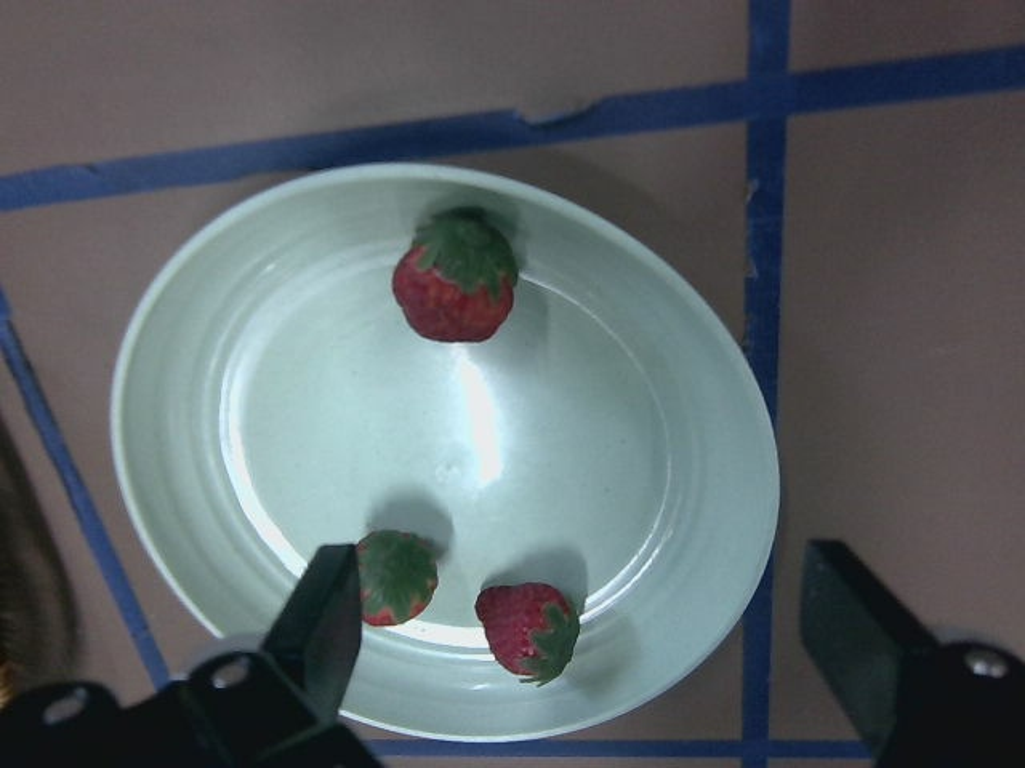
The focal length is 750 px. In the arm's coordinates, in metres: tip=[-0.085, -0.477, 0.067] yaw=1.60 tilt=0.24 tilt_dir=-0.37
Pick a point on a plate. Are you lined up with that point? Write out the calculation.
Plate: at (585, 452)
Going straight down, the gripper lands at: (590, 412)
Error right in the picture ≈ -0.001 m
Error up in the picture ≈ -0.014 m
Picture right, in the arm's axes = (cos(yaw), sin(yaw)) = (cos(1.60), sin(1.60)) = (-0.029, 1.000)
Picture up, in the arm's axes = (-sin(yaw), cos(yaw)) = (-1.000, -0.029)
Move = error right × picture right + error up × picture up = -0.001 × (-0.029, 1.000) + (-0.014) × (-1.000, -0.029) = (0.014, -0.001) m
Target = tip + move = (-0.085, -0.477) + (0.014, -0.001) = (-0.071, -0.478) m
Length of the move = √(0.014² + (-0.001)²) = 0.014 m
Lined up (within 0.02 m)? 0.014 < 0.02, so yes
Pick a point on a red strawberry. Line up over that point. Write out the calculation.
Red strawberry: at (532, 624)
Going straight down, the gripper lands at: (590, 412)
Error right in the picture ≈ -0.018 m
Error up in the picture ≈ -0.072 m
Picture right, in the arm's axes = (cos(yaw), sin(yaw)) = (cos(1.60), sin(1.60)) = (-0.029, 1.000)
Picture up, in the arm's axes = (-sin(yaw), cos(yaw)) = (-1.000, -0.029)
Move = error right × picture right + error up × picture up = -0.018 × (-0.029, 1.000) + (-0.072) × (-1.000, -0.029) = (0.073, -0.016) m
Target = tip + move = (-0.085, -0.477) + (0.073, -0.016) = (-0.012, -0.493) m
Length of the move = √(0.073² + (-0.016)²) = 0.075 m
Already lined up (within 0.02 m)? 0.075 ≥ 0.02, so no
